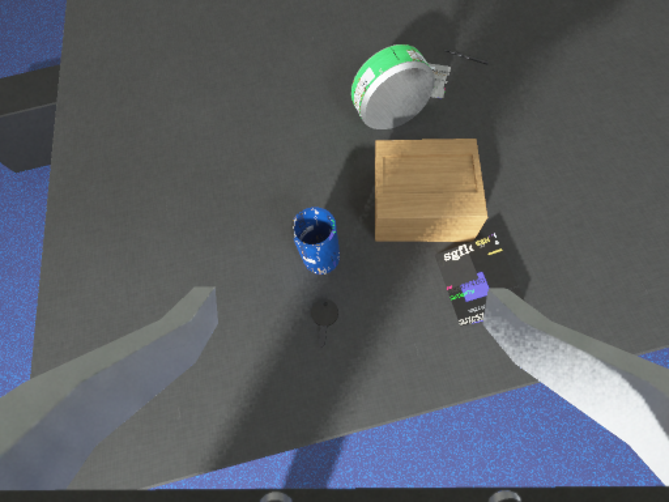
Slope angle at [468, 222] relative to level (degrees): 88
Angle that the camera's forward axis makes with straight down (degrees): 24
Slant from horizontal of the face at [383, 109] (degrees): 90
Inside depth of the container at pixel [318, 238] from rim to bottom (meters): 0.061
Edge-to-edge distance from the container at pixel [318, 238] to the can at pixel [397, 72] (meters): 0.134
